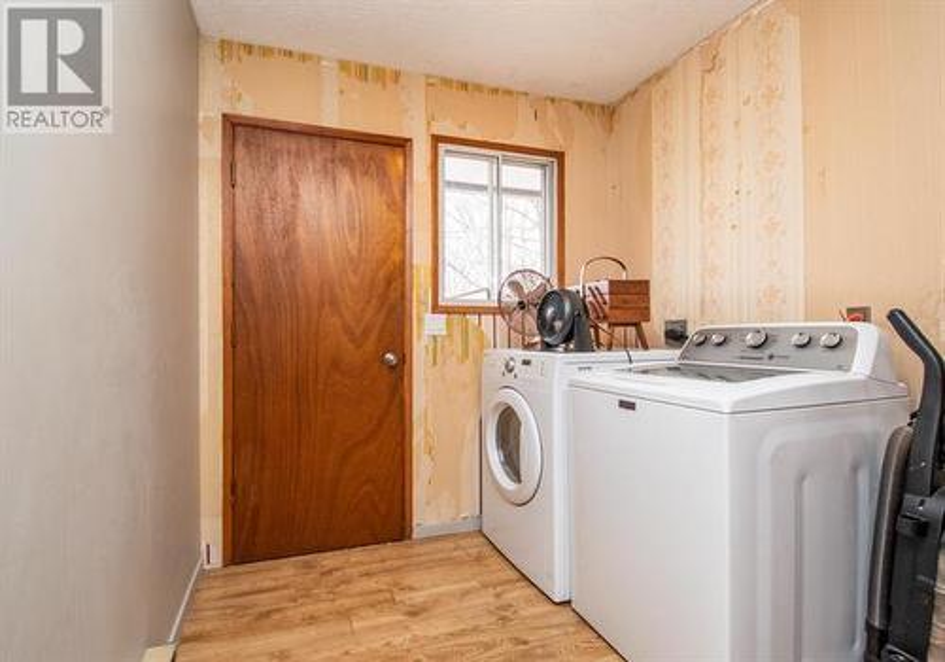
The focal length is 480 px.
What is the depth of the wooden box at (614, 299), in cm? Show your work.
Edge pixels: (587, 302), (650, 302)
Physical size ≈ 28.7 cm
Size in the image = 650 - 587 = 63 px
Distance = focal length × physical size / size in the image = 480 × 28.7 / 63 = 218.7 cm
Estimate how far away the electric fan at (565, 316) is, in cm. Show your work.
Edge pixels: (565, 288), (565, 348)
Physical size ≈ 25.0 cm
Size in the image = 348 - 288 = 60 px
Distance = focal length × physical size / size in the image = 480 × 25.0 / 60 = 200.0 cm
